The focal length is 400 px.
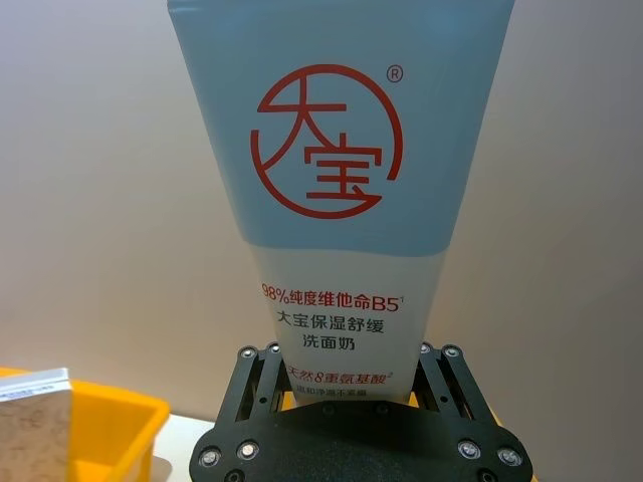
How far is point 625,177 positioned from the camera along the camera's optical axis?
384 mm

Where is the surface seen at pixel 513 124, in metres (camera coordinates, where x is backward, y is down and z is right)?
(-0.378, -0.113, 0.184)

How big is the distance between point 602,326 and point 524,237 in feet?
0.431

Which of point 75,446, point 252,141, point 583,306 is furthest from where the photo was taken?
point 583,306

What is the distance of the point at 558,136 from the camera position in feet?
1.243

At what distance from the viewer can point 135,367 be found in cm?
43.5

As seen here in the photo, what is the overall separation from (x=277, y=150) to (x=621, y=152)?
428 millimetres

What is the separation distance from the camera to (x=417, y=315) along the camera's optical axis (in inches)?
4.36

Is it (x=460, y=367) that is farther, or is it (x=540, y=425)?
(x=540, y=425)

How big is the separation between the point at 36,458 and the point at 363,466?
30.3 centimetres

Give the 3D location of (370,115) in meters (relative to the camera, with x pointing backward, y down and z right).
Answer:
(-0.075, -0.024, 0.009)

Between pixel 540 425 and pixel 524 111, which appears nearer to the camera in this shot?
pixel 524 111

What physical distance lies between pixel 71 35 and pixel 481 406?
1.492ft

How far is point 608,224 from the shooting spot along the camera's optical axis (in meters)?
0.393

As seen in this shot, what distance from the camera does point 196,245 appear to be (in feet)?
1.334

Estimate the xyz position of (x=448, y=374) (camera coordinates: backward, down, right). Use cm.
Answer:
(-14.4, 4.9, 4.6)

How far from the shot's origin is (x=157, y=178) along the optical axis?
395 millimetres

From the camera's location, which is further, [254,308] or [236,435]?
[254,308]

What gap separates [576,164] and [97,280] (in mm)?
503

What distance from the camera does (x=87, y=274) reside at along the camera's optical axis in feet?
1.368

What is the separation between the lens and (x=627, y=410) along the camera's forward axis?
1.410 feet

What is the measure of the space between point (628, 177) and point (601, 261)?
8.7 centimetres

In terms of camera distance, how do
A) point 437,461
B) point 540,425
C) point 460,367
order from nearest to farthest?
1. point 437,461
2. point 460,367
3. point 540,425
